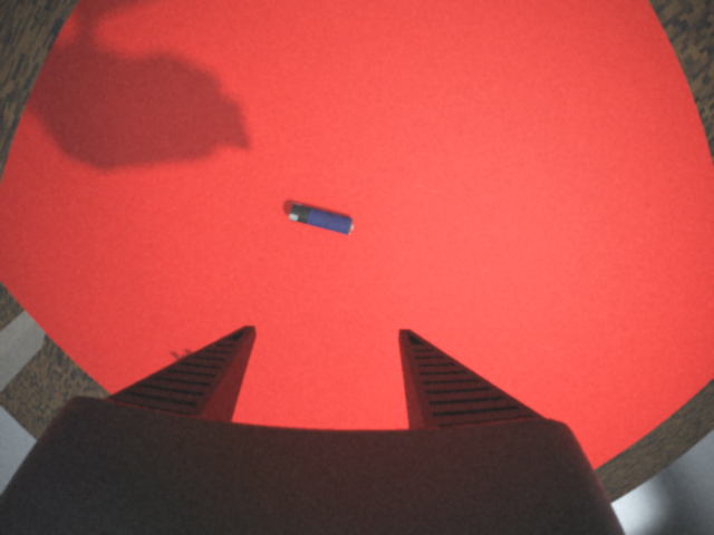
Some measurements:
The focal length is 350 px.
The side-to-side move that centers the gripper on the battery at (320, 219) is 1.7 cm left.
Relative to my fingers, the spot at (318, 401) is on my left.
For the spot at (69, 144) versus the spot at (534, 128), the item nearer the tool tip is the spot at (534, 128).
